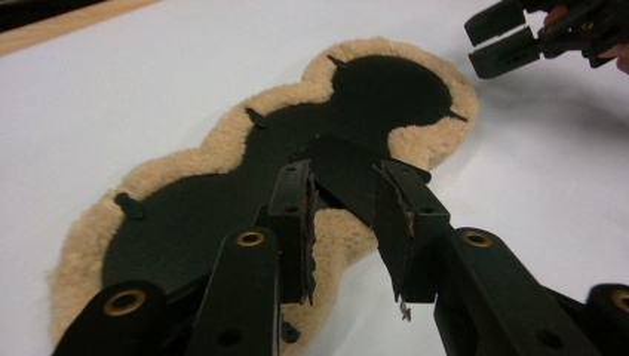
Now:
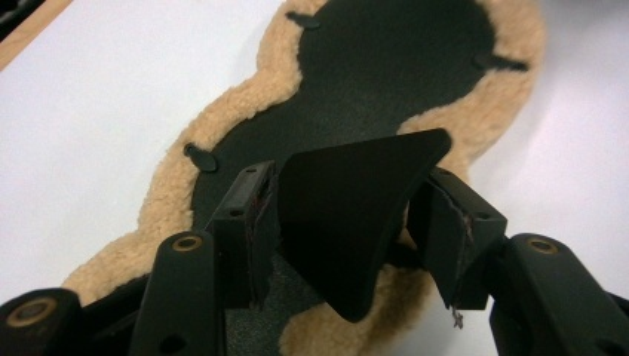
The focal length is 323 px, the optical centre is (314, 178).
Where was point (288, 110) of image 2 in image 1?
[320, 108]
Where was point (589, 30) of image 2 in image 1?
[503, 121]
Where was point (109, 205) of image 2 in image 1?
[157, 141]
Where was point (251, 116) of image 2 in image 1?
[296, 104]
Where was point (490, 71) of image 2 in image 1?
[446, 117]
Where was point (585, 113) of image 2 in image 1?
[496, 161]
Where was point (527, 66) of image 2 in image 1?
[466, 119]
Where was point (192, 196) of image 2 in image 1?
[247, 138]
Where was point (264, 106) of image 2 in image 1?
[306, 100]
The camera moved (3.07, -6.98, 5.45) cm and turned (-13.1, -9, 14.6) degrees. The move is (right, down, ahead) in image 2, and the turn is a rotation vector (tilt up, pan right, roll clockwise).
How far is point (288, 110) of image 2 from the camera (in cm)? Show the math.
In image 1: (320, 108)
Lens distortion: small
Corrected for the turn = (320, 108) rotated by (13.1, 9, -14.6) degrees = (344, 19)
Shift in y = 19 - 110 = -91 px
Pixels from centre = 19 - 178 = -159 px
Depth = (focal length × move down - pixels from centre × move ahead) / shift = (323 × (-6.98) - (-159) × 5.45) / (-91) = (-2254.54 - (-866.55)) / (-91) = -1387.99 / (-91) = 15.3 cm
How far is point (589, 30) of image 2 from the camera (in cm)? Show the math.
In image 1: (503, 121)
Lens distortion: small
Corrected for the turn = (503, 121) rotated by (13.1, 9, -14.6) degrees = (565, -37)
Shift in y = -37 - 30 = -67 px
Pixels from centre = -37 - 178 = -215 px
Depth = (focal length × move down - pixels from centre × move ahead) / shift = (323 × (-6.98) - (-215) × 5.45) / (-67) = (-2254.54 - (-1171.75)) / (-67) = -1082.79 / (-67) = 16.2 cm
